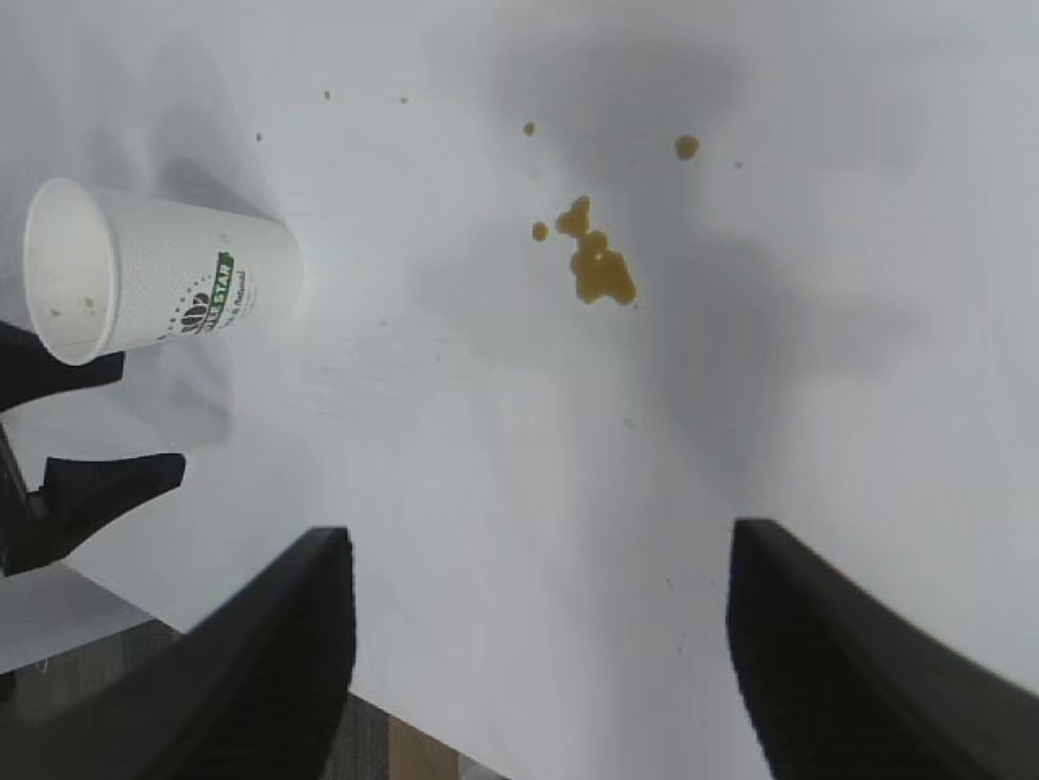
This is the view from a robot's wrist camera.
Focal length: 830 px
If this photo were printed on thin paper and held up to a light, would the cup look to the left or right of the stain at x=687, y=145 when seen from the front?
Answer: Left.
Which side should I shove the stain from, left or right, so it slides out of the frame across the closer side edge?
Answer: Left.
